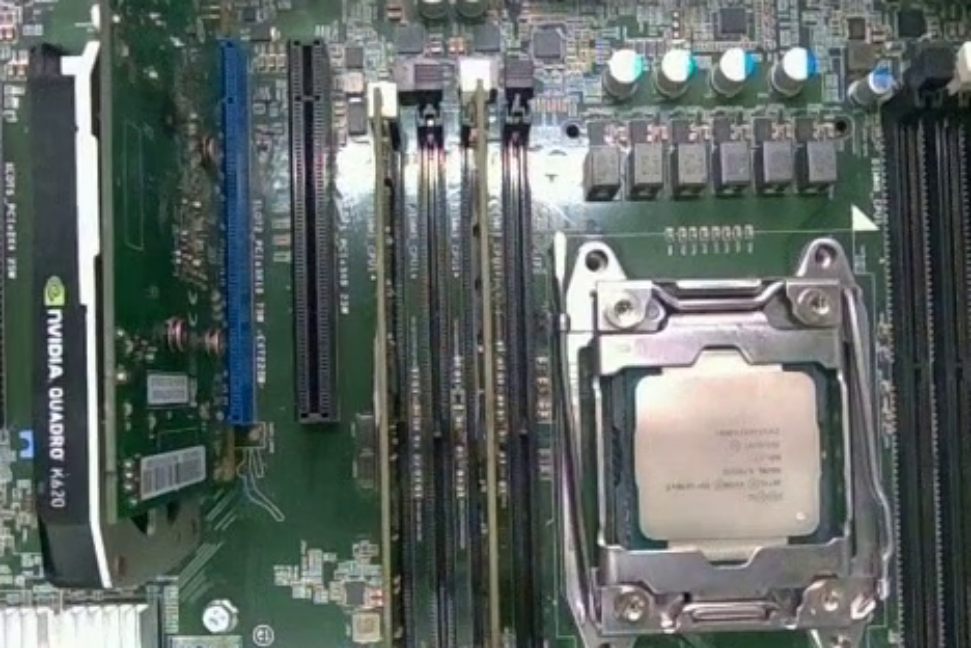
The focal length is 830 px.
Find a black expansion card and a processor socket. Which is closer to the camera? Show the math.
Black expansion card: pixel (71, 289), depth ~ 12.9 cm
Processor socket: pixel (729, 457), depth ~ 19.2 cm
Depths: 12.9 < 19.2
Closer: black expansion card
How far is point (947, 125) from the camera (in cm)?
19.6
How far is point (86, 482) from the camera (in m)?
0.13
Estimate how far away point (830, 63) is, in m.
0.20
